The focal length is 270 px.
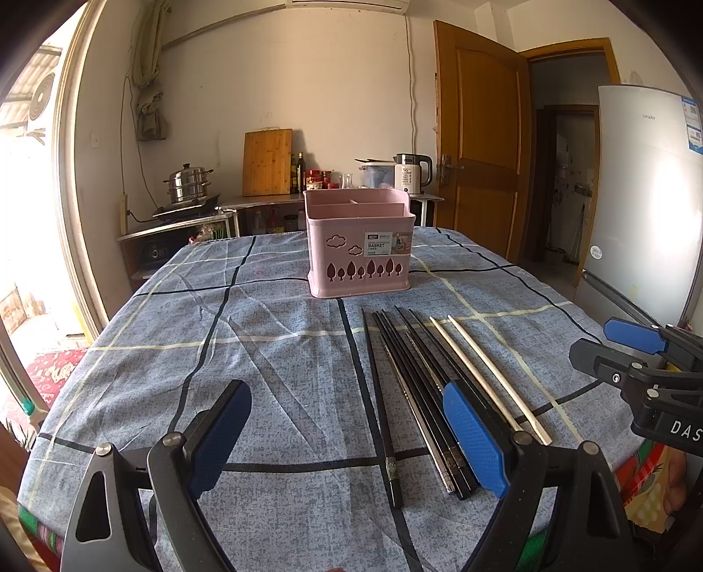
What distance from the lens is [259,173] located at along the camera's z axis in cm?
149.6

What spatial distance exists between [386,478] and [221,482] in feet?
0.373

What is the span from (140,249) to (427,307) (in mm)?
1686

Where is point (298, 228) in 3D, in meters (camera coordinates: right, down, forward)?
(-0.314, -0.506, 1.653)

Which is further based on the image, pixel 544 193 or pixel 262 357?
pixel 544 193

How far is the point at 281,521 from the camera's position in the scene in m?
0.124

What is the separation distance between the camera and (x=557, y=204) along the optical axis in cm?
252.6

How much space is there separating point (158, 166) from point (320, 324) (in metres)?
1.913

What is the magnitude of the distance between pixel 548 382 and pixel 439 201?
4.905ft

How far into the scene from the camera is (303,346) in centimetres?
27.9

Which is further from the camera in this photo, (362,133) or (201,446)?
(362,133)

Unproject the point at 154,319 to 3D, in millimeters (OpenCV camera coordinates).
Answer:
(-283, 16, 322)

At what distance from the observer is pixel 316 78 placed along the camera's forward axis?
1.285 metres

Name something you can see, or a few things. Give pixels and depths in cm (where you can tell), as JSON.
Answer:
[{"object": "kettle", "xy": [411, 172], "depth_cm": 127.3}, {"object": "wooden door", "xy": [479, 141], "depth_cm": 130.5}, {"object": "blue checked cloth", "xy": [273, 352], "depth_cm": 26.8}, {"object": "steel pot", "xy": [187, 183], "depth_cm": 119.8}, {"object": "fridge", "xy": [646, 198]}, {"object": "wooden cutting board", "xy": [267, 162], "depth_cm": 147.3}]

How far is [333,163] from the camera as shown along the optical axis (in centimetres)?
160.1

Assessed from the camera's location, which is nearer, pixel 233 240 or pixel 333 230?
pixel 333 230

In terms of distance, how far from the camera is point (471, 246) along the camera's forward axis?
61.7 cm

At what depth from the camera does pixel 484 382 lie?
225 mm
